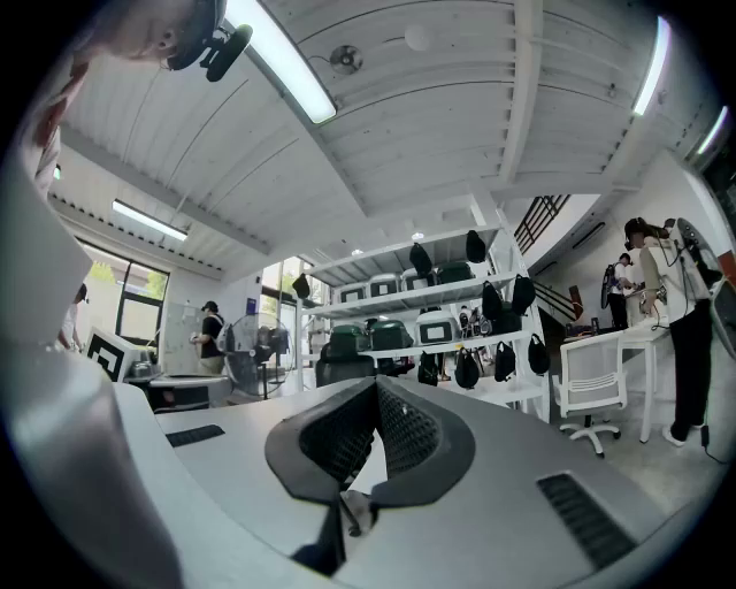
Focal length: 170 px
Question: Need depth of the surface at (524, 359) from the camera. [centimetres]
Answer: About 122.5 centimetres from the camera.

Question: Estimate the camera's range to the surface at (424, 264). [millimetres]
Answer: 1260 millimetres from the camera.

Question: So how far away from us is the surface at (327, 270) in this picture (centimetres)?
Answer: I'd say 173.7 centimetres.

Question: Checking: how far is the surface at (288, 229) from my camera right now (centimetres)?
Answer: The surface at (288, 229) sits about 254.3 centimetres away.

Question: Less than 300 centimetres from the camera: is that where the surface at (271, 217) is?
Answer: yes

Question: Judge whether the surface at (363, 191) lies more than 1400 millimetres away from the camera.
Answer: yes

